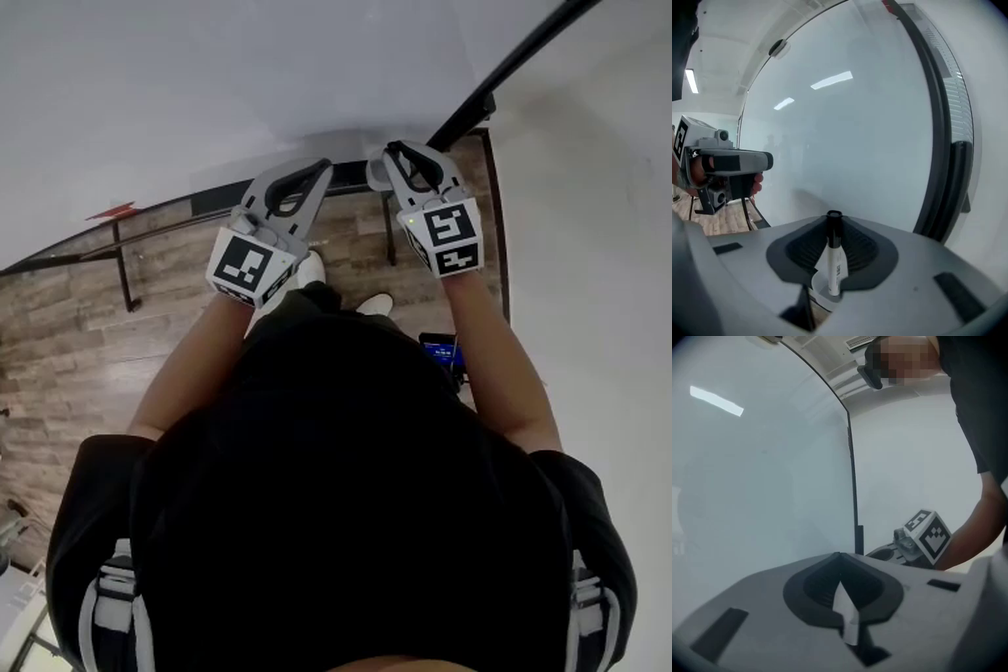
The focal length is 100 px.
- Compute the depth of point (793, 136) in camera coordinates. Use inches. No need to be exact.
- 7 in
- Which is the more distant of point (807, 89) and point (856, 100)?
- point (807, 89)
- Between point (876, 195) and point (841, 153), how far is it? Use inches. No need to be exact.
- 3 in
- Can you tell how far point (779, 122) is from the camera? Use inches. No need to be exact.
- 9 in
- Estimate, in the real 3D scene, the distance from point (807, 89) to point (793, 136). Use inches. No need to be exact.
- 4 in
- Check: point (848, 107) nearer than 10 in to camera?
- yes
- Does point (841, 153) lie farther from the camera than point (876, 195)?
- yes
